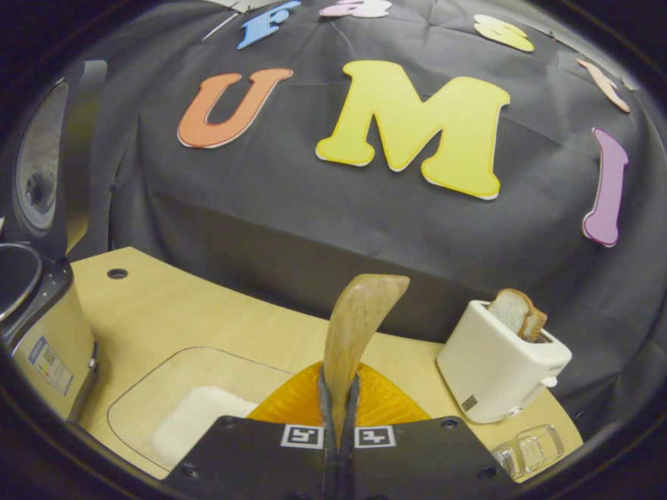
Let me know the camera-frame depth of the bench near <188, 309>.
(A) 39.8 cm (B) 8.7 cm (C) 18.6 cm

(A)

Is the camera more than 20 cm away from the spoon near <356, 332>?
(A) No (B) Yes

(A)

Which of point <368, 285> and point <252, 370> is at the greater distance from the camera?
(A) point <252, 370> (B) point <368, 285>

(A)

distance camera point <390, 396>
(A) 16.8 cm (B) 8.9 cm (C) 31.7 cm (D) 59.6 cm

(B)

